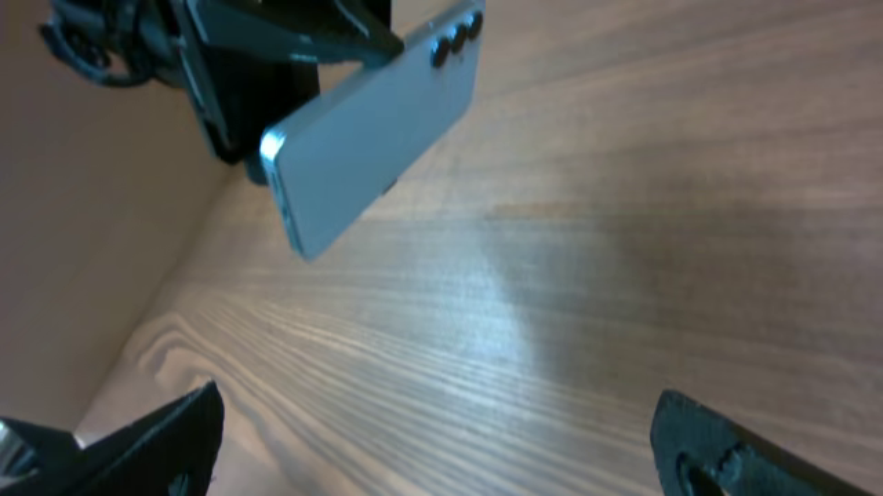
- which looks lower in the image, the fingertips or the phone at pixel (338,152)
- The fingertips.
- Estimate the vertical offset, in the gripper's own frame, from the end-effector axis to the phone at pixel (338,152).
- Up 0.032m.
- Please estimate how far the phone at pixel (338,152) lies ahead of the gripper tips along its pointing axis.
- Approximately 0.101m.
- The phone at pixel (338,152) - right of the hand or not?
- No.
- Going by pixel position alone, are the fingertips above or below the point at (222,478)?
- Above.
